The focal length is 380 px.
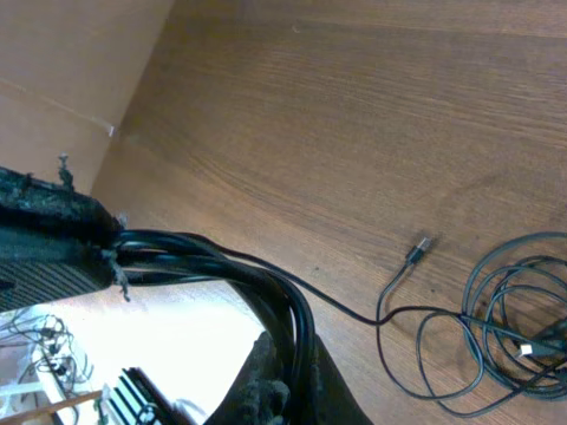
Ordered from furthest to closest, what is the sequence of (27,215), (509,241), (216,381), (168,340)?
(168,340)
(216,381)
(509,241)
(27,215)

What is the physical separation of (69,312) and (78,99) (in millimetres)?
412

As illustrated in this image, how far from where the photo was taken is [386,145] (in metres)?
0.437

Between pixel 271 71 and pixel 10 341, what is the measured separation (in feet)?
7.947

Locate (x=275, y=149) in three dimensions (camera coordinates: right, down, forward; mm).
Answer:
(-10, -88, 537)

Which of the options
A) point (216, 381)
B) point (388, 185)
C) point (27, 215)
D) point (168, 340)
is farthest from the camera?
point (168, 340)

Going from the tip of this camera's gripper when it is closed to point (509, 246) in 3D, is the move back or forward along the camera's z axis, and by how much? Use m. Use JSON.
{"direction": "forward", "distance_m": 0.241}

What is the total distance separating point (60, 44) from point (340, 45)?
20.04 inches

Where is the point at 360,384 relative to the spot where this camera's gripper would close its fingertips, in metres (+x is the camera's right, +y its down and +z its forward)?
(0.077, 0.143, 0.297)

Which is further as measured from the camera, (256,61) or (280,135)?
(256,61)

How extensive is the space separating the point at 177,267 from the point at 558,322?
33.5 centimetres

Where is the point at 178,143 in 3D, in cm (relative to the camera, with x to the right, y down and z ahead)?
(-18.1, -12.0, 67.3)

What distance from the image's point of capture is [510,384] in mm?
299

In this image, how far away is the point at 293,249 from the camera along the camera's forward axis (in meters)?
0.480

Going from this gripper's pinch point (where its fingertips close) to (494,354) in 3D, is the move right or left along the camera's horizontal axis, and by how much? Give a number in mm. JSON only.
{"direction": "right", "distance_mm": 181}

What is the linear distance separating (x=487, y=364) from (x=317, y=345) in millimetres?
314

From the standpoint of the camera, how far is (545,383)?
30.3 centimetres

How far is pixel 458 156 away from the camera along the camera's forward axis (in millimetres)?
385

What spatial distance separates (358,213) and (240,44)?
0.379 m

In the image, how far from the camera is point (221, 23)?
26.96 inches

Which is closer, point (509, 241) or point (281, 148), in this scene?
point (509, 241)

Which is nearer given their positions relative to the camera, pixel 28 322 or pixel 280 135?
pixel 280 135

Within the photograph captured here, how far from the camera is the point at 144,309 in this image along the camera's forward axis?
0.625 m

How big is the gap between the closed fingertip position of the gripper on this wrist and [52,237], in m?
0.060

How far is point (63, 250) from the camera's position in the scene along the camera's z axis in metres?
0.062

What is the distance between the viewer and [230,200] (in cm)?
56.5

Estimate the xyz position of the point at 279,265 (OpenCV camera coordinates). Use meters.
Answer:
(-0.005, 0.066, 0.487)
